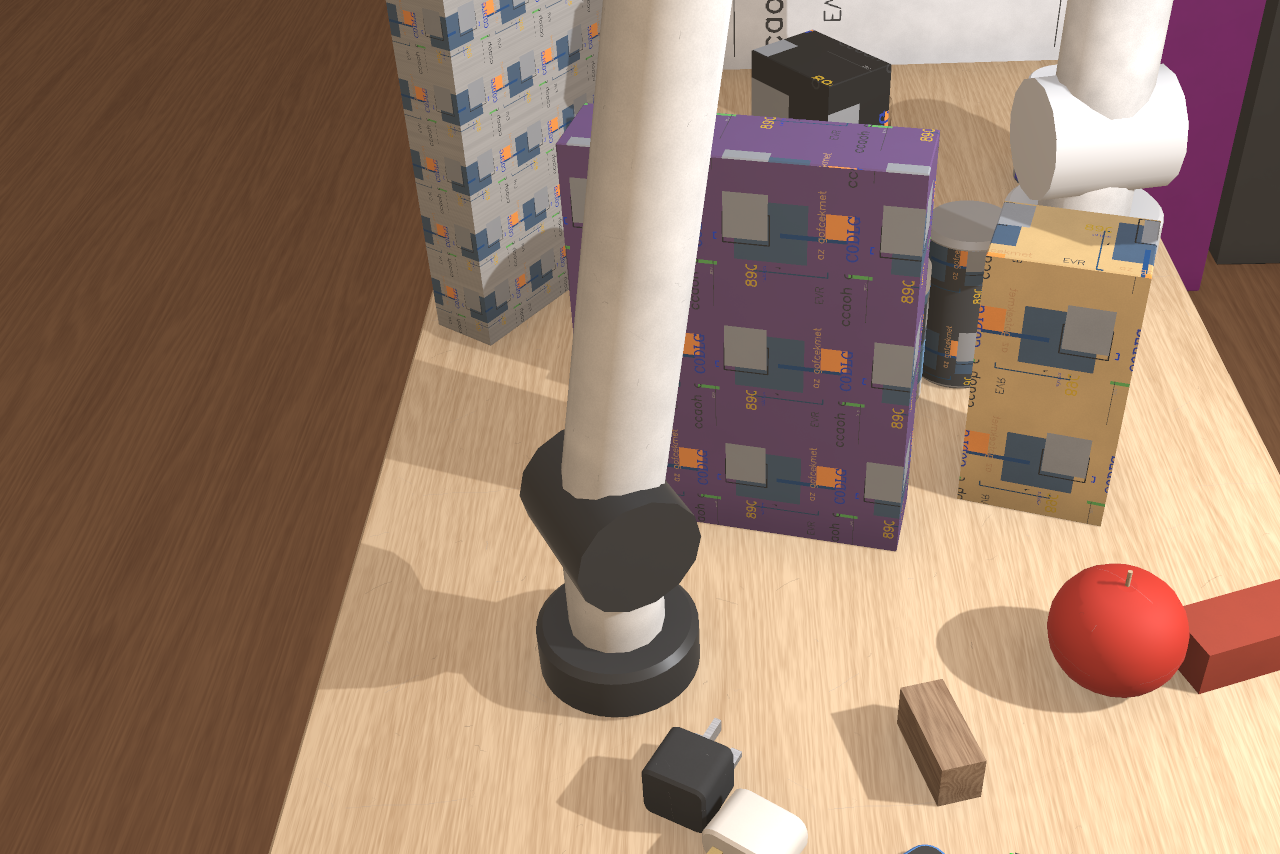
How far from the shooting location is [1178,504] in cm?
90.2

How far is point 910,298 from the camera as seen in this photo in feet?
2.510

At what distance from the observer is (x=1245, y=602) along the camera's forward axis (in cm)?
78.8

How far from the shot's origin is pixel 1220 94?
7.394 feet

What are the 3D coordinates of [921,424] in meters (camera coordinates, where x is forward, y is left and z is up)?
(0.981, -0.198, 0.002)

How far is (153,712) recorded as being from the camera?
182.1 cm

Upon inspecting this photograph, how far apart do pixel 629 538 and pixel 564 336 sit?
405 mm

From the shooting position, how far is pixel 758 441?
856 millimetres

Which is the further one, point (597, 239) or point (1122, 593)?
point (1122, 593)

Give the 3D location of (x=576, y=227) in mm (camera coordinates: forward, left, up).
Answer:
(797, 36, 114)

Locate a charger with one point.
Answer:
[689,777]

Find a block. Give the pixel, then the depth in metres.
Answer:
[941, 742], 0.723 metres

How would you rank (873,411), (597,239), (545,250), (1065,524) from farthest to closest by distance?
(545,250), (1065,524), (873,411), (597,239)

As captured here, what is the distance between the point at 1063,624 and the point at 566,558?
0.274 metres

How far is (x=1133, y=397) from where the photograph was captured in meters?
0.994

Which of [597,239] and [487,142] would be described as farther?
[487,142]

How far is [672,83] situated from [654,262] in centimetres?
8.5

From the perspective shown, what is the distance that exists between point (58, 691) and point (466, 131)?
4.041 feet

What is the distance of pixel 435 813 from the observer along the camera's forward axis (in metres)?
0.739
